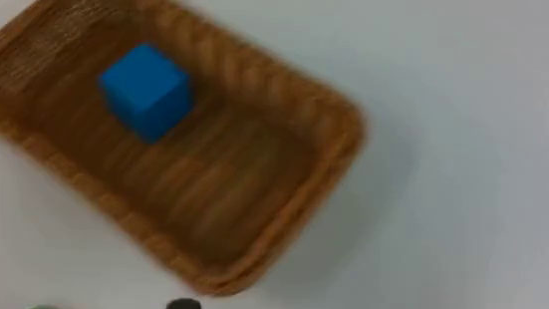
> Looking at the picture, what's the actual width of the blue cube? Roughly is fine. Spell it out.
Seven centimetres.
